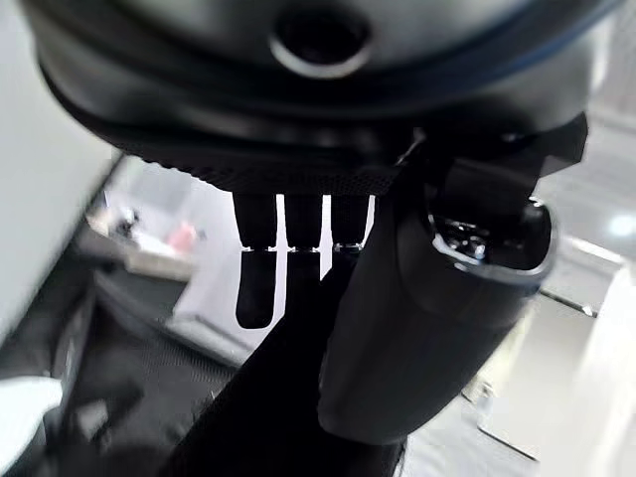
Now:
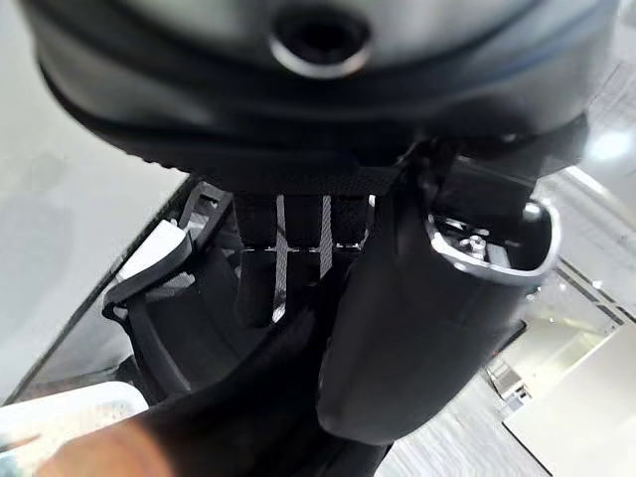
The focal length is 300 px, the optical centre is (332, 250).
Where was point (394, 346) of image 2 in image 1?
on the gripper
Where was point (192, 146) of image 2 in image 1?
on the gripper
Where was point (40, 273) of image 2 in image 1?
out of view
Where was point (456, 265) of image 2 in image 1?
moved
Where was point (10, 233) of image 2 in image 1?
out of view
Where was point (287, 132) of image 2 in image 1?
on the gripper
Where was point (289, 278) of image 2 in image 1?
moved
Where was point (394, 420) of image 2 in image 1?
on the gripper
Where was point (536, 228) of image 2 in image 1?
on the gripper
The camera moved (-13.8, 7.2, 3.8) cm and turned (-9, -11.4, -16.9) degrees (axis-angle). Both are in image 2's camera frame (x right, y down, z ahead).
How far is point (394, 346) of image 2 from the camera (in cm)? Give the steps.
Match in image 1: it moves with the camera, so can't triangulate
Estimated depth: about 8.0 cm
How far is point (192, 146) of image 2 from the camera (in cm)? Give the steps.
Match in image 1: it moves with the camera, so can't triangulate
Estimated depth: about 6.4 cm
